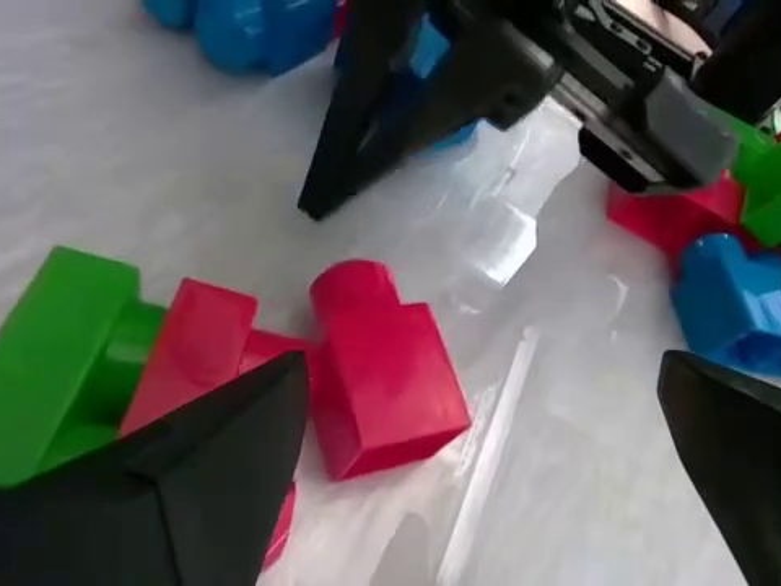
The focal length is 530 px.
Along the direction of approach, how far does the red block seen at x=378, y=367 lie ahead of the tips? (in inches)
1.0
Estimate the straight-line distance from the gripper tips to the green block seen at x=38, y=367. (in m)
0.091
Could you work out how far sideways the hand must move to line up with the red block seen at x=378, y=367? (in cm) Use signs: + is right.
-2.5
